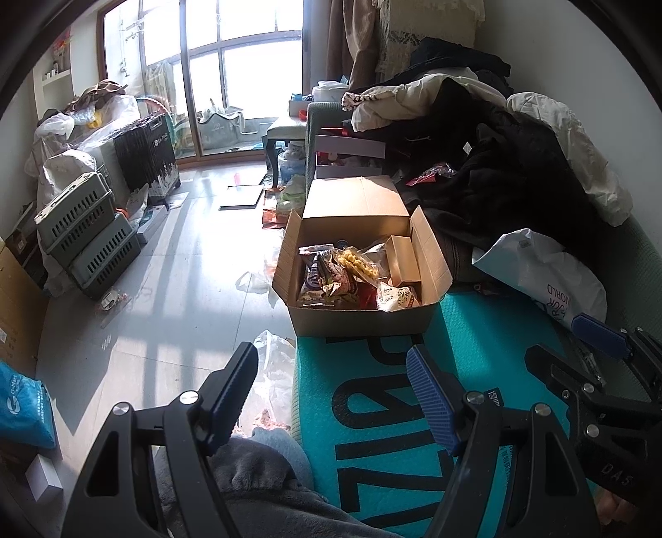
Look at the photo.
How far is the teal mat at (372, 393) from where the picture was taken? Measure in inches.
approx. 14 inches

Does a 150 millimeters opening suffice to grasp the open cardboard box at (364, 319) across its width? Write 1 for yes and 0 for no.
0

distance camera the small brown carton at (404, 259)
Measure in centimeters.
approx. 47 centimeters

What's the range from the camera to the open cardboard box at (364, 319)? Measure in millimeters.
approx. 375 millimeters

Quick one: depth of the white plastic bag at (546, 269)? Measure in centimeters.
approx. 39 centimeters

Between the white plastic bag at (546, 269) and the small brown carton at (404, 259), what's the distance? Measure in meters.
approx. 0.33 meters

